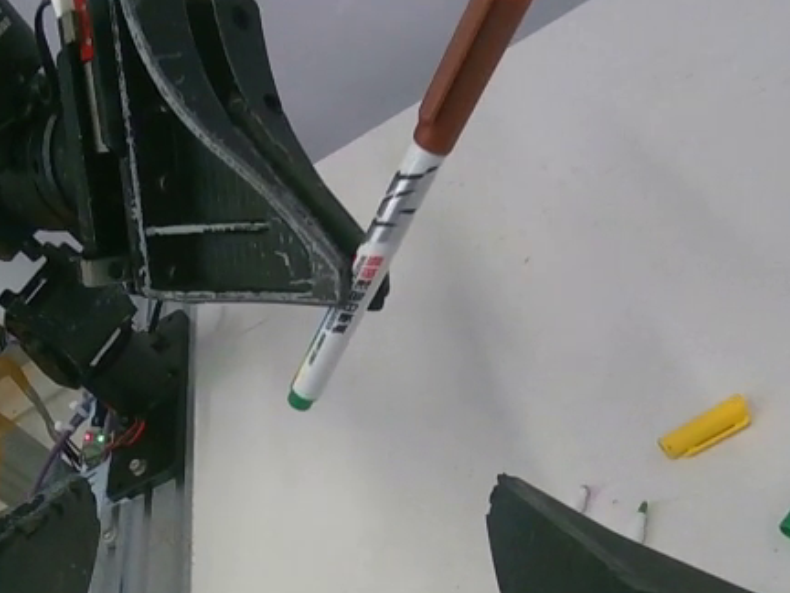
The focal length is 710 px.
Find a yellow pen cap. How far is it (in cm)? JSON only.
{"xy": [726, 418], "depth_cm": 32.7}
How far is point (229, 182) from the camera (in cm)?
22.7
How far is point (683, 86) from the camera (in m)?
0.494
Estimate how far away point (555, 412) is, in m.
0.388
